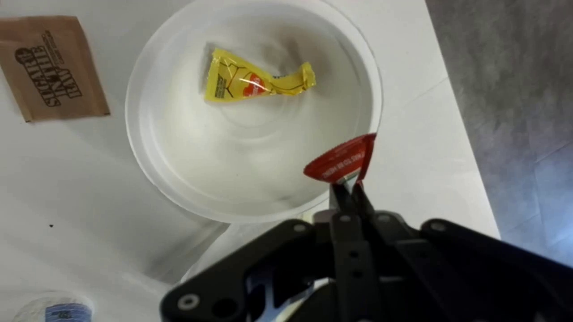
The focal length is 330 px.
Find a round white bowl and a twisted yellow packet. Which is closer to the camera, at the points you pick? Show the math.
Round white bowl: pixel (244, 145), depth ≈ 26.1 cm
Twisted yellow packet: pixel (256, 83), depth ≈ 21.9 cm
Compare the depths: 21.9 < 26.1
Answer: twisted yellow packet
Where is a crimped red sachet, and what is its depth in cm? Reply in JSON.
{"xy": [337, 164], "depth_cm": 15.8}
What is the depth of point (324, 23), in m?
0.17
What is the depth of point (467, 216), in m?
0.38
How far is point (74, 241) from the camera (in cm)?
27.4
